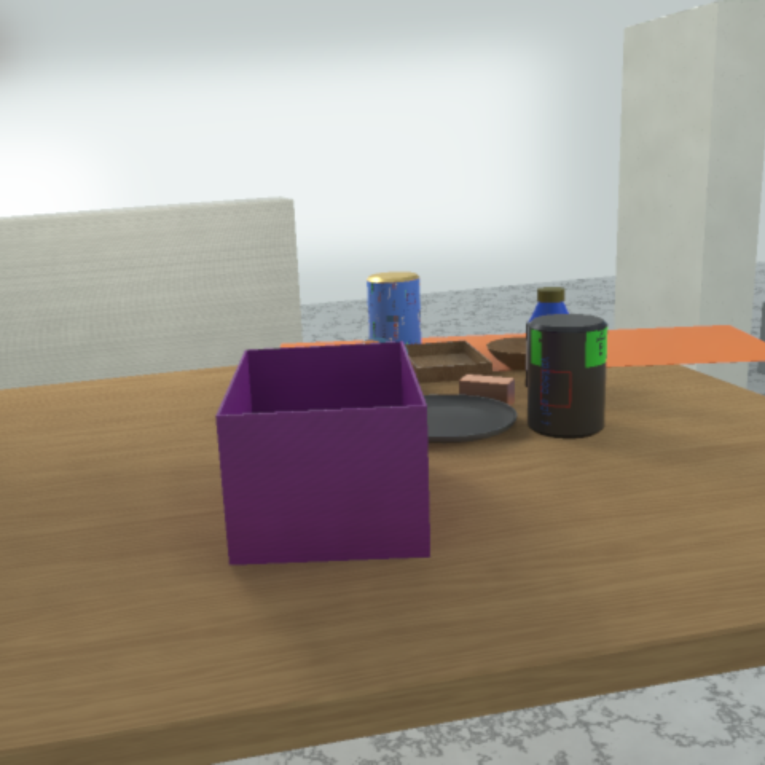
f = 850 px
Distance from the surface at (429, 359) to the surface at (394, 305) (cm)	8.9 cm
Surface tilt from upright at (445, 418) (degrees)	90°
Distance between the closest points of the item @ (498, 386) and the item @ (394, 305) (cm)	22.3 cm
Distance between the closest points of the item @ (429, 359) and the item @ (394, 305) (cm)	1.0 cm
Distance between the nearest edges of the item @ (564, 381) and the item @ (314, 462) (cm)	13.9 cm
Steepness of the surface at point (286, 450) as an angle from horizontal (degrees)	90°
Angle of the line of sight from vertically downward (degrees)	75°
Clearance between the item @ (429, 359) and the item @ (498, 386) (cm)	7.6 cm
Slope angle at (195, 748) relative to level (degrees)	90°
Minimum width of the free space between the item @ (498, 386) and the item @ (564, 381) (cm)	4.9 cm
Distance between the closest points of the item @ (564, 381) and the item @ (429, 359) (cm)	16.9 cm
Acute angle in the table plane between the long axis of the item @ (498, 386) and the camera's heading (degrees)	64°
